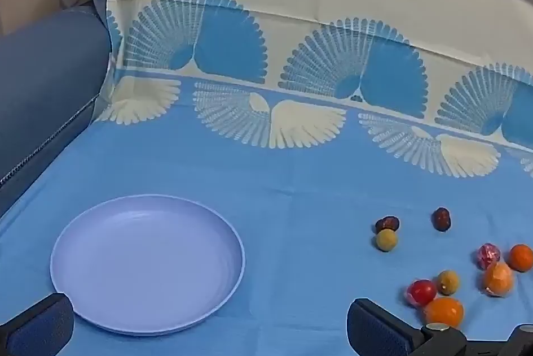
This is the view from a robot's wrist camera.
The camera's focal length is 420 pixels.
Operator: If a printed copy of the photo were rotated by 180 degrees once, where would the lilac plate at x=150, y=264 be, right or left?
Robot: right
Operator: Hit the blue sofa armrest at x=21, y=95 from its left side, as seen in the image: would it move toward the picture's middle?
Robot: yes
